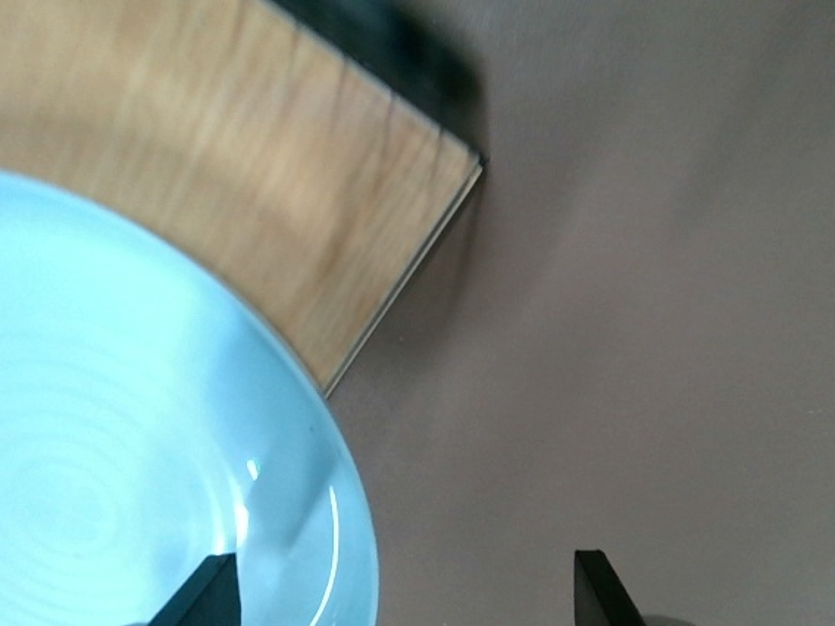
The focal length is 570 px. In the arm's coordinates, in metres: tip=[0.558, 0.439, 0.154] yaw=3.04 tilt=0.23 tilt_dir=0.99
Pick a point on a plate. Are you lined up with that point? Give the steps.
Plate: at (152, 434)
Where the gripper would land: (452, 374)
Offset right in the image: about -0.065 m
Offset up in the image: about 0.043 m, ignoring height (the point only appears below the landing spot because of the viewpoint)
Image right, in the arm's axes = (cos(yaw), sin(yaw)) = (cos(3.04), sin(3.04)) = (-0.995, 0.101)
Image up, in the arm's axes = (-sin(yaw), cos(yaw)) = (-0.101, -0.995)
Move = offset right * image right + offset up * image up = -0.065 * (-0.995, 0.101) + 0.043 * (-0.101, -0.995) = (0.060, -0.049) m
Target = tip + move = (0.558, 0.439) + (0.060, -0.049) = (0.618, 0.390) m
Distance to move = sqrt(0.060^2 + (-0.049)^2) = 0.077 m
Lined up (within 0.02 m)? 0.077 >= 0.02, so no
